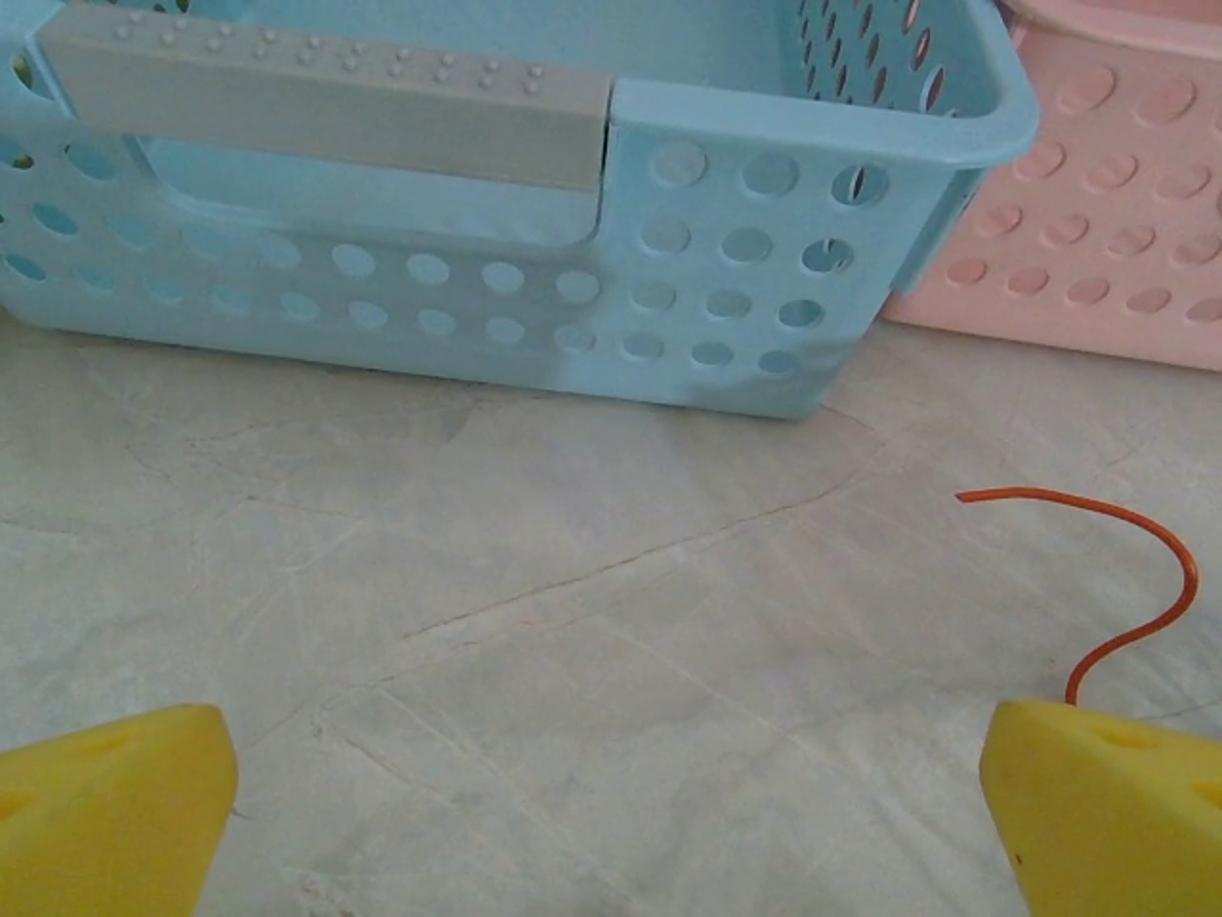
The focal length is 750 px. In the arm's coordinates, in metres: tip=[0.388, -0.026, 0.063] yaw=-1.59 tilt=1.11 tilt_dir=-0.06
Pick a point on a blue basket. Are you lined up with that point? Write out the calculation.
Blue basket: pixel (726, 327)
Going straight down, the gripper lands at: (584, 822)
Error right in the picture ≈ 0.026 m
Error up in the picture ≈ 0.086 m
Picture right, in the arm's axes = (cos(yaw), sin(yaw)) = (cos(-1.59), sin(-1.59)) = (-0.019, -1.000)
Picture up, in the arm's axes = (-sin(yaw), cos(yaw)) = (1.000, -0.019)
Move = error right × picture right + error up × picture up = 0.026 × (-0.019, -1.000) + 0.086 × (1.000, -0.019) = (0.086, -0.028) m
Target = tip + move = (0.388, -0.026) + (0.086, -0.028) = (0.474, -0.054) m
Distance to move = √(0.086² + (-0.028)²) = 0.090 m
Lined up (within 0.02 m)? 0.090 ≥ 0.02, so no
